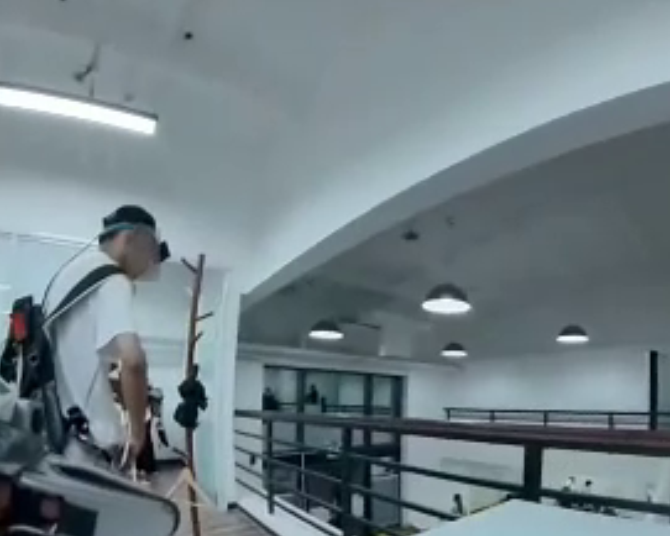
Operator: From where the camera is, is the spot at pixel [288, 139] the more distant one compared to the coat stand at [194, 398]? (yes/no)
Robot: Yes
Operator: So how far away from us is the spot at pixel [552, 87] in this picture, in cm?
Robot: It's about 138.6 centimeters away.
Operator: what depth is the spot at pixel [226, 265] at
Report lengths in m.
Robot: Its depth is about 4.170 meters.
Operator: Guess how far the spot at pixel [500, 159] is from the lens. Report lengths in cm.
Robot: Roughly 160.8 centimeters.
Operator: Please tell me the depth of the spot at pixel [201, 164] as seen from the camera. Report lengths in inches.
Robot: Close to 161.2 inches.
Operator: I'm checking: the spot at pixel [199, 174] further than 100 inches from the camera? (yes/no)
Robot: Yes
